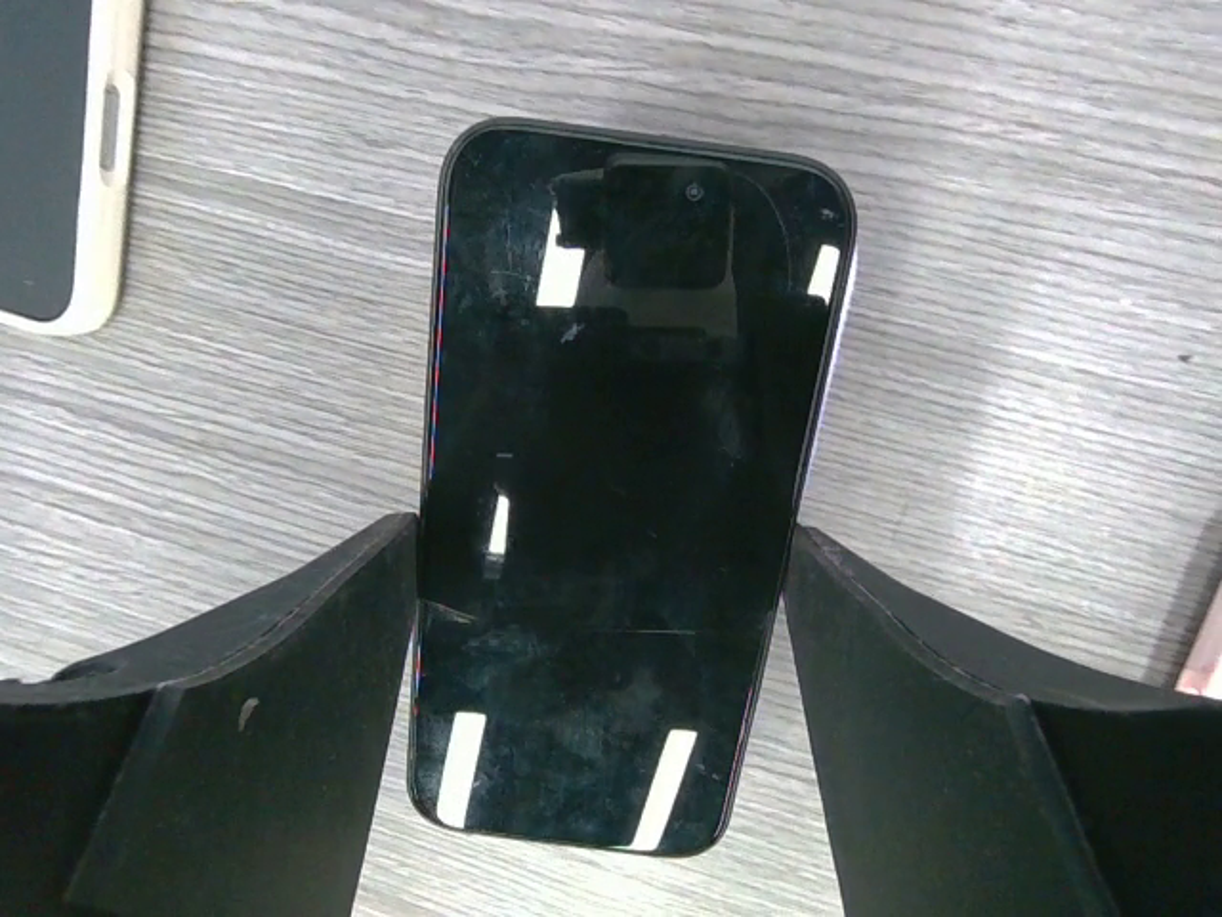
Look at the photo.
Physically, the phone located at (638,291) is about 14.4cm in length.
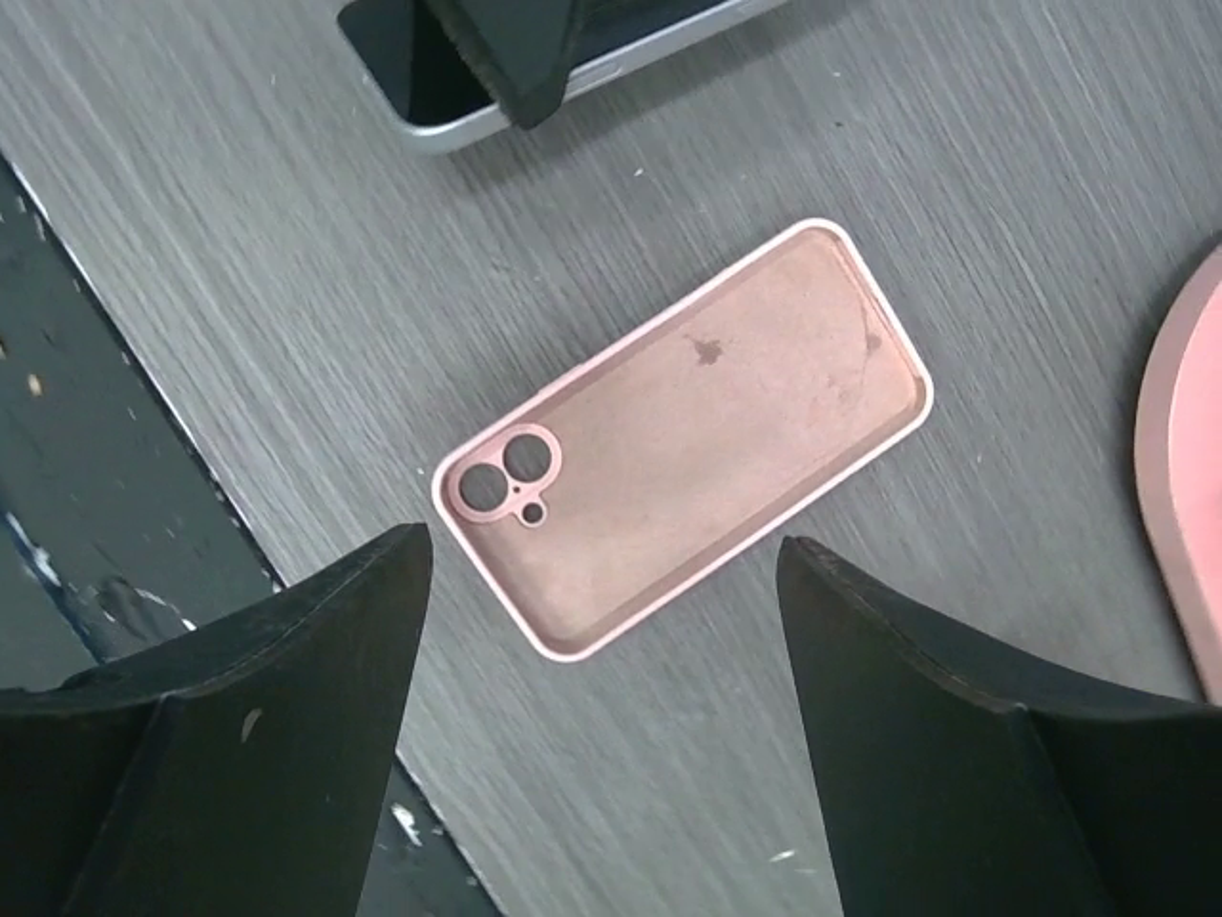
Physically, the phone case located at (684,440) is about 16.6cm in length.
